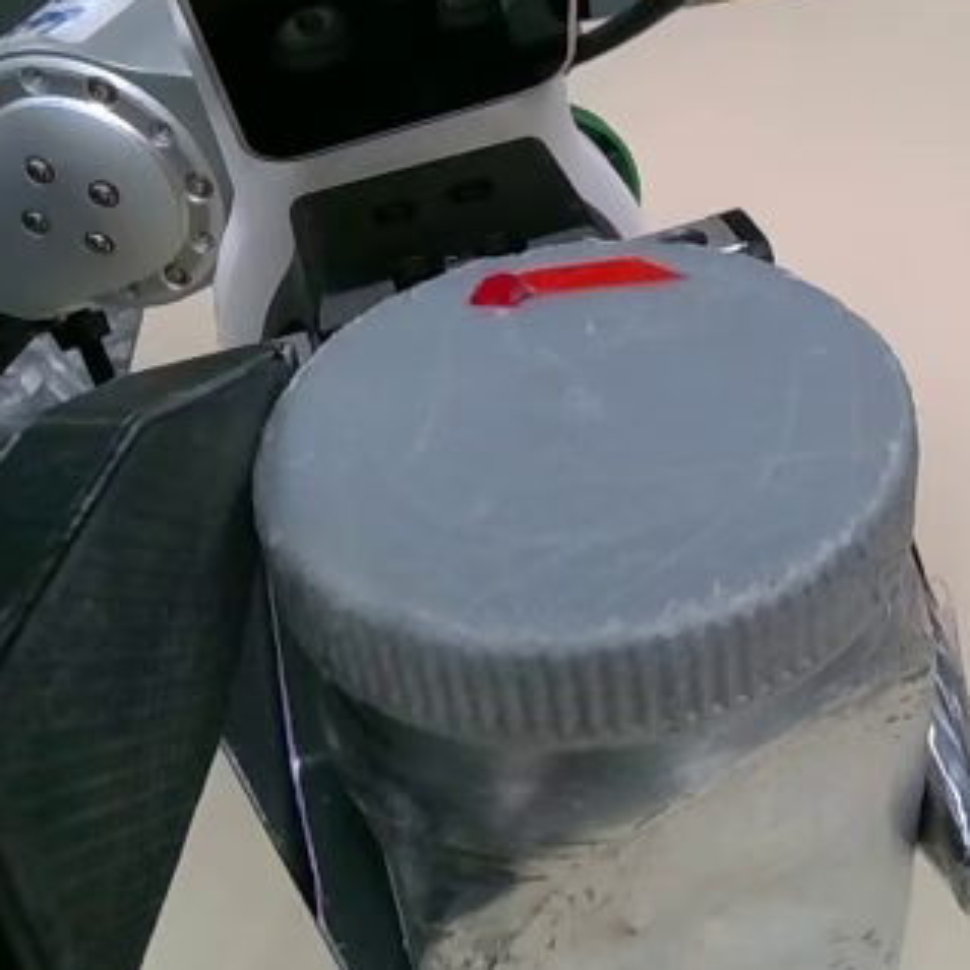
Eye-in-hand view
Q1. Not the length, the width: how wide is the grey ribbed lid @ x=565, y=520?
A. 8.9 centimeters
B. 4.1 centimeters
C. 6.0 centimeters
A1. B.

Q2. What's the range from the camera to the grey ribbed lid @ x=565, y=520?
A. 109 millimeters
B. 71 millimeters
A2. B.

